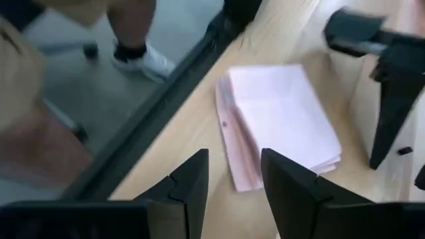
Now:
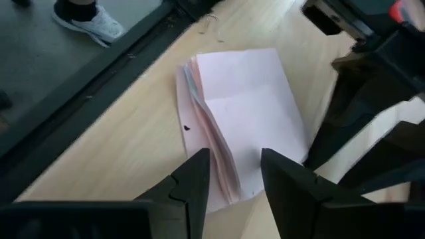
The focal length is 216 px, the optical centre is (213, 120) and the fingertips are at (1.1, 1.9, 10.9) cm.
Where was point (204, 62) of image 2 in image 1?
[236, 75]
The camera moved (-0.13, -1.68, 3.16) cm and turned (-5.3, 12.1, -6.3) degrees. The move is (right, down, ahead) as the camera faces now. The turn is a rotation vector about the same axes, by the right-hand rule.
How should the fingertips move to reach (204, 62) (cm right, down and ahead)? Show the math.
Same point in image 1: (236, 75)
Lens distortion: small
Corrected for the turn = (236, 75) rotated by (5.3, -12.1, 6.3) degrees = (196, 54)
Shift in x = 196 - 204 = -8 px, too small to triangulate
Estimated depth: about 12.0 cm
Right of the camera = (x - centre x) * depth / focal length = (204 - 213) * 12.0 / 216 = -0.5 cm
Down from the camera = (y - centre y) * depth / focal length = (62 - 120) * 12.0 / 216 = -3.2 cm
From the fingertips = (right, down, depth) - fingertips = (-0.5, -3.2, 12.0) - (1.1, 1.9, 10.9) = (-1.6, -5.1, 1.1) cm
Between the fingers? no
